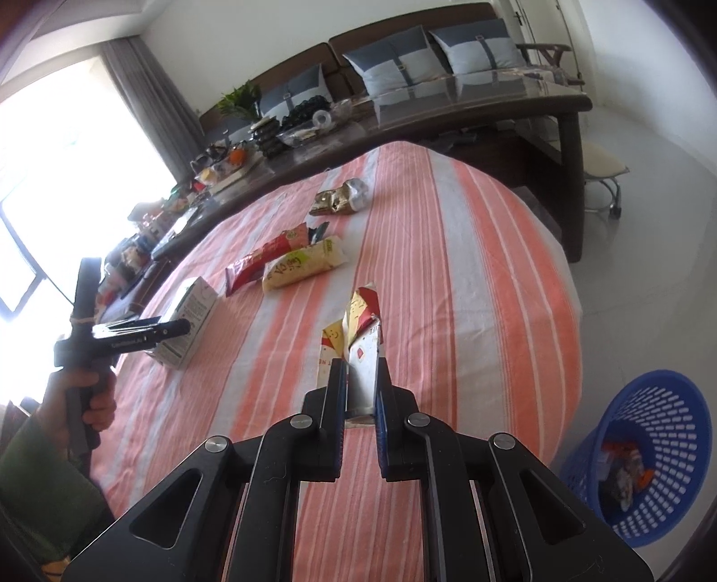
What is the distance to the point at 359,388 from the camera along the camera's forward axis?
0.102 metres

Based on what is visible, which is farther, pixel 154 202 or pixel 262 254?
pixel 154 202

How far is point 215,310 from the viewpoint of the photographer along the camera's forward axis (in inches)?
12.50

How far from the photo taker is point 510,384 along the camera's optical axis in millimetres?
127

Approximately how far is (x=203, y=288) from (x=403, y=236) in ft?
0.839

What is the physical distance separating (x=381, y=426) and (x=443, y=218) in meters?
0.211

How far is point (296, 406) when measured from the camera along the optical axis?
0.178 metres

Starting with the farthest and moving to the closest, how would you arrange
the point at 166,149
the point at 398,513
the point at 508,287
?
the point at 166,149, the point at 508,287, the point at 398,513

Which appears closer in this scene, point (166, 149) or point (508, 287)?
point (508, 287)

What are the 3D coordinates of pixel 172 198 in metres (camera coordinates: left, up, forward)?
(1.148, 0.577, 1.371)

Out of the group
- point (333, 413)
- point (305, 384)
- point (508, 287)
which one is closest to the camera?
point (333, 413)

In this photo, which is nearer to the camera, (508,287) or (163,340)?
(508,287)

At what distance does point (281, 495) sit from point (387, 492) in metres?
0.093

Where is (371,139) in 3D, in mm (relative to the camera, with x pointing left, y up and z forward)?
(-25, 296, 488)

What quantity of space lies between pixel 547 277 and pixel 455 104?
1.691 ft

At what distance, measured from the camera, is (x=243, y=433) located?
178 millimetres

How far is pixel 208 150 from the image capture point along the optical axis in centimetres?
161.7

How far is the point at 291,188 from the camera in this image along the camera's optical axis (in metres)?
0.510

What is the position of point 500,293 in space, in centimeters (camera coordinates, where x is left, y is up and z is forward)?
(-9.3, -0.1, 16.5)

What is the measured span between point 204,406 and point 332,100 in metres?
2.046

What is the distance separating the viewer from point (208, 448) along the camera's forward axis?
59 mm

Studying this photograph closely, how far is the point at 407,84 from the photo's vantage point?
56.36 inches

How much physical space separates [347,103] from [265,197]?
15.54 inches
